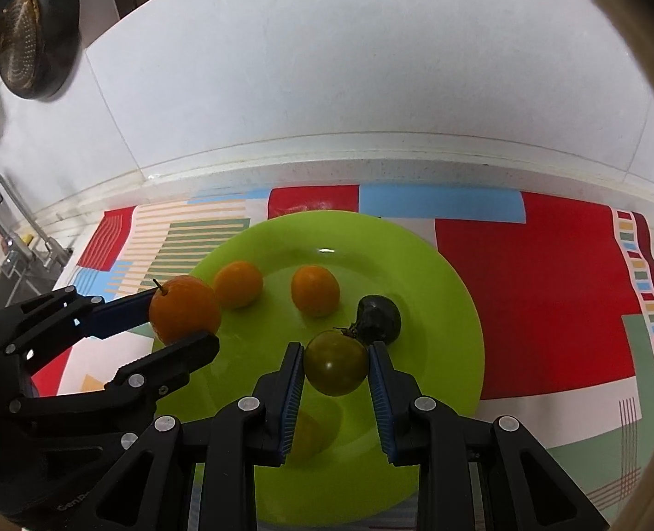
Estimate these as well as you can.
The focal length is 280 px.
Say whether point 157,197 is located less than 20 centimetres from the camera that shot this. No.
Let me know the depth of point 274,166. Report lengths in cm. 25.4 centimetres or so.
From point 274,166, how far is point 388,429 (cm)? About 24.3 centimetres, straight-line.
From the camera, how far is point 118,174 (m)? 0.298 metres or so.
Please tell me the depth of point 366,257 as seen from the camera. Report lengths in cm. Roughly 20.1 centimetres from the viewpoint.
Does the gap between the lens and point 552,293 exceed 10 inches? No.
